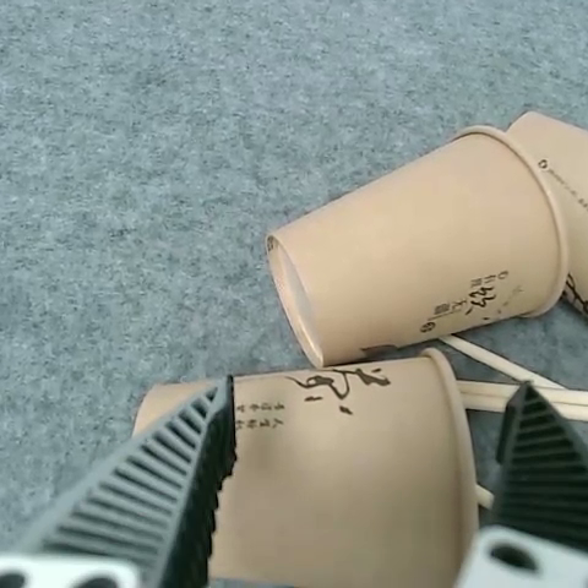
Which image direction, left or right, takes a centred tool toward the tan paper cup seen at <447, 245>? right
When a scanner sweeps this picture from top to bottom, does it reach the brown paper cup seen at <349, 489> later than the tan paper cup seen at <447, 245>? yes
If the tan paper cup seen at <447, 245> were moved slightly leftward in the frame, would it get farther from the brown paper cup seen at <349, 489> in the image? no
